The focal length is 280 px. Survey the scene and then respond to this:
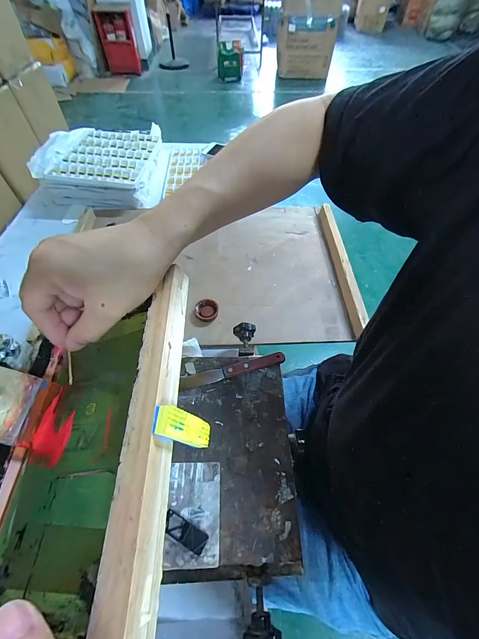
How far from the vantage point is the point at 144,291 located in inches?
9.56

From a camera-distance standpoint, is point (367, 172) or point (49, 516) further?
point (367, 172)

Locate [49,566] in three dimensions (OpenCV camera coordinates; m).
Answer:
(-0.139, 0.180, 0.202)

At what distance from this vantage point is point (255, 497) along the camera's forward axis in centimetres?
32.7

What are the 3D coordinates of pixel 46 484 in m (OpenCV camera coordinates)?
(-0.169, 0.145, 0.243)

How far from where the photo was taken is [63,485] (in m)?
0.235

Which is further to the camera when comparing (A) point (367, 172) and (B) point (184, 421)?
(A) point (367, 172)

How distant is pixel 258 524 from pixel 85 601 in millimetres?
188

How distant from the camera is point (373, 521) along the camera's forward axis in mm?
371

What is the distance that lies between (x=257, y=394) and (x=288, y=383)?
0.156 meters

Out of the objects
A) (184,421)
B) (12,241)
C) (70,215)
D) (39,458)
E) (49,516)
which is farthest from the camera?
(70,215)

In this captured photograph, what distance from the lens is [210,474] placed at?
337 millimetres

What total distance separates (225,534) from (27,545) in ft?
0.606

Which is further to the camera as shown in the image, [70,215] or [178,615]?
[70,215]

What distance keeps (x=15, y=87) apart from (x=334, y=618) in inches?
64.17

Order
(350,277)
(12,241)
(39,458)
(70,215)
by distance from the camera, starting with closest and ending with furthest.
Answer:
(39,458)
(350,277)
(12,241)
(70,215)

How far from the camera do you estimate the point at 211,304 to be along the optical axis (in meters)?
0.545

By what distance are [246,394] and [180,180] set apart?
67.1 centimetres

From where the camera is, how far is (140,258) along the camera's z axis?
0.762 ft

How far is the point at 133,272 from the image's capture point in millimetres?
229

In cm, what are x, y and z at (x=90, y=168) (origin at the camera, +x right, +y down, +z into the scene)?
(-36.5, -37.0, 67.8)

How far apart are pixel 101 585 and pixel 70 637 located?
58mm

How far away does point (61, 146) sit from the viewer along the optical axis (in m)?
0.714
